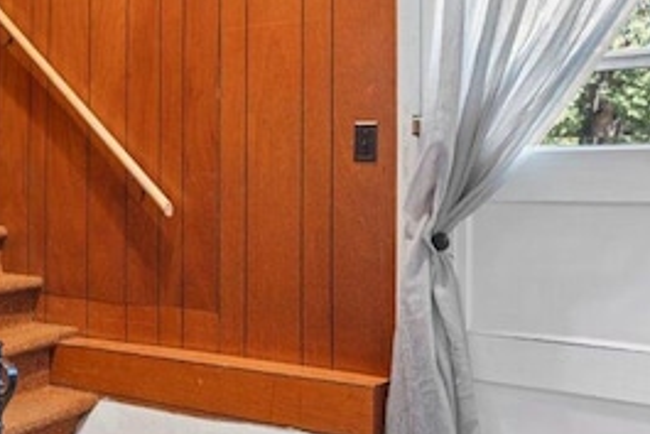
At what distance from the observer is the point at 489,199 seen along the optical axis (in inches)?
89.9

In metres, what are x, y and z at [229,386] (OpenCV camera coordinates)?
(-0.31, 0.53, 2.41)

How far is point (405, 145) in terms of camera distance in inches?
90.9

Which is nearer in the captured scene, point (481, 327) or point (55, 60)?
point (481, 327)

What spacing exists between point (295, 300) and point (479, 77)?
0.88 m

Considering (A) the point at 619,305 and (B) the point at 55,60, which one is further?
(B) the point at 55,60

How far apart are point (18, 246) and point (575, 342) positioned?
6.80 feet

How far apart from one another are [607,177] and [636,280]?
0.28 metres

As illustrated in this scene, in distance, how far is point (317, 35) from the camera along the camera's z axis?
2419 mm

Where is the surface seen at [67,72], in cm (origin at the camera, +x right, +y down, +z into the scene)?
(-101, -56, 285)

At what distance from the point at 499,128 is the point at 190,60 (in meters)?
1.08

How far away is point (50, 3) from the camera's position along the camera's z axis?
2.88 meters

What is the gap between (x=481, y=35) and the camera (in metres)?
2.19

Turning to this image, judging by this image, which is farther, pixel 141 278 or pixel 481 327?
pixel 141 278

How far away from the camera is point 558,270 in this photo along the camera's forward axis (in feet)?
7.31

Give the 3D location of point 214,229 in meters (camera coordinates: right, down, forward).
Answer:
(-0.39, 0.04, 2.60)

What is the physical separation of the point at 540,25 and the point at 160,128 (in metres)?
1.29

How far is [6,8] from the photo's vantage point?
2975 mm

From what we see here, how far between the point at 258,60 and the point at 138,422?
127 cm

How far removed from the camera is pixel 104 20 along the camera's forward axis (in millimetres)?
2767

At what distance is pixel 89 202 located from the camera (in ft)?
9.26
